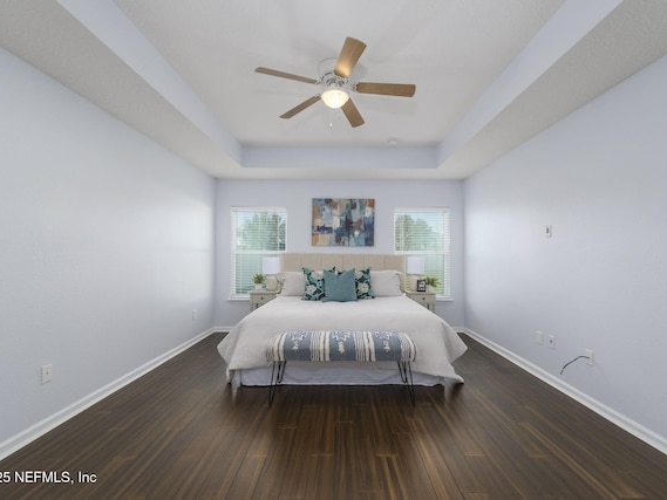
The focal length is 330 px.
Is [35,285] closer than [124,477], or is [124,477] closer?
[124,477]

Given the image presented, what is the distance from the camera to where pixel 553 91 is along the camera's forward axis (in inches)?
96.3

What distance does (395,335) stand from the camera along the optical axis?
9.10 ft

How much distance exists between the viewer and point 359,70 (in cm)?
274

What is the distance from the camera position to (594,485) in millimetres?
1669

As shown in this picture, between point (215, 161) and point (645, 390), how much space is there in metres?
4.69

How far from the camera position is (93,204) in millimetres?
2748

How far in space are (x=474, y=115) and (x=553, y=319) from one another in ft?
6.95

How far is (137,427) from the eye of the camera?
2.31m

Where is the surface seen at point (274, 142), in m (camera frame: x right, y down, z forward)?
(-0.77, -1.44, 4.46)

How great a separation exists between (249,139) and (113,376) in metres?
3.04

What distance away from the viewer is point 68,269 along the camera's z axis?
8.26 feet

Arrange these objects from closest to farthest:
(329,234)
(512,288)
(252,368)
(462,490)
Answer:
1. (462,490)
2. (252,368)
3. (512,288)
4. (329,234)

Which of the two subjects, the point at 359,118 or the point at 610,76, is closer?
the point at 610,76

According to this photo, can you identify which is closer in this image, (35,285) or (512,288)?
(35,285)

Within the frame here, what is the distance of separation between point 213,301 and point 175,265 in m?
1.34

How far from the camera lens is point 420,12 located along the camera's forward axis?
2073 millimetres

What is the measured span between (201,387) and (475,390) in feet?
8.01

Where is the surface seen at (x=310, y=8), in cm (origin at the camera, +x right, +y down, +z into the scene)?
(-14, -150, 207)

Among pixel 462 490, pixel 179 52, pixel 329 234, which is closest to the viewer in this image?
pixel 462 490

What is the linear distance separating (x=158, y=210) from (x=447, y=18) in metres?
3.25

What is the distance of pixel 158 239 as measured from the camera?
371cm

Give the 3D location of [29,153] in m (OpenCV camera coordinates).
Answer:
(-1.96, -0.62, 2.21)
